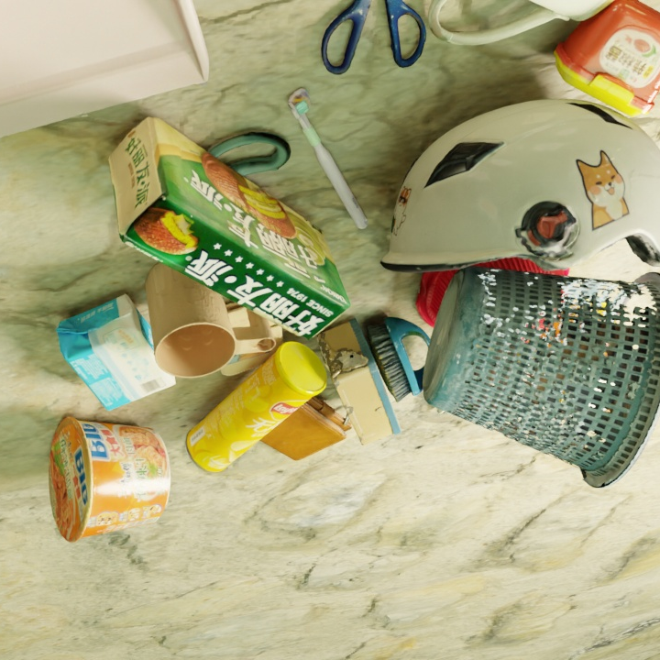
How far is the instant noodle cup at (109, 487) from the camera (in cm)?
104.4
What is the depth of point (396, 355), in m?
1.017
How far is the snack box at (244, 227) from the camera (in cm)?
77.4
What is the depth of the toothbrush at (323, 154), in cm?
82.3
